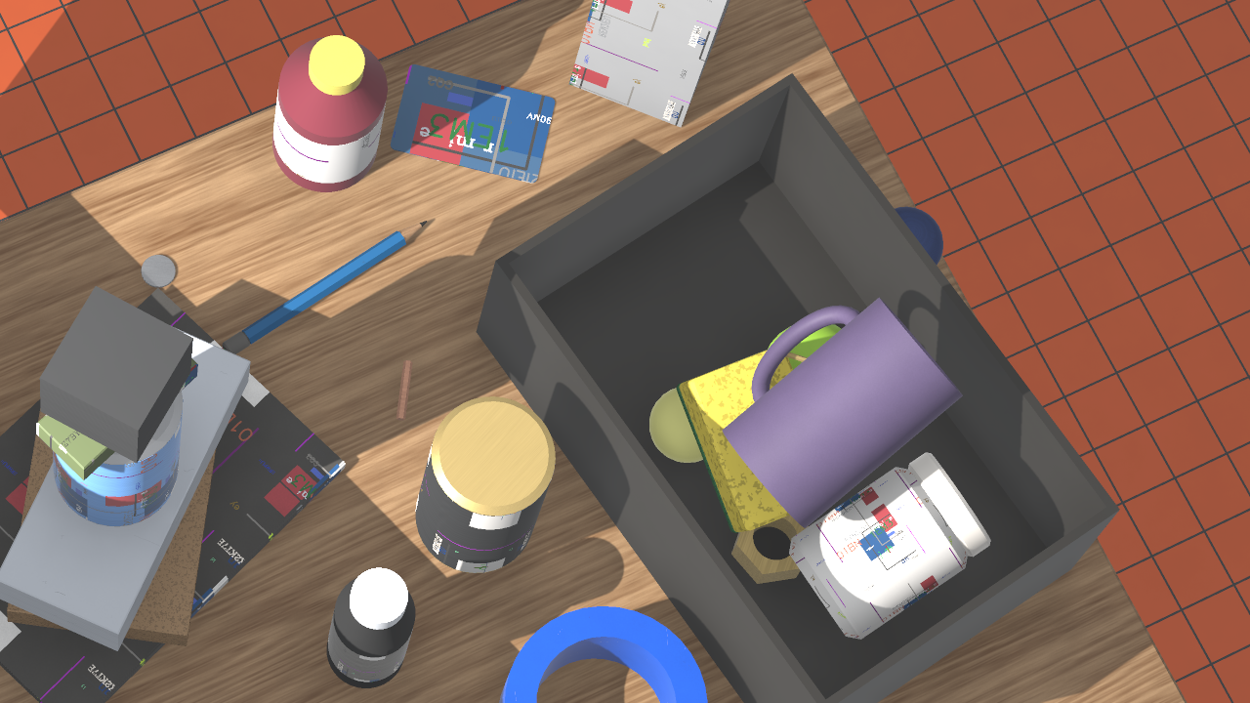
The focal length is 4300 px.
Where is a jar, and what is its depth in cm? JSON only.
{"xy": [889, 546], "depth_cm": 231.8}
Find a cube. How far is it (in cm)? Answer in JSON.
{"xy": [115, 374], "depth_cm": 210.8}
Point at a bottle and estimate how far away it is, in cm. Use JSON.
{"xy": [329, 113], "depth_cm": 234.7}
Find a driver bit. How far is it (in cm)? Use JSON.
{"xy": [404, 390], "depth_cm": 240.1}
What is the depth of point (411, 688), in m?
2.352
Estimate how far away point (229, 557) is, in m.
2.354
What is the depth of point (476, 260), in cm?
243.5
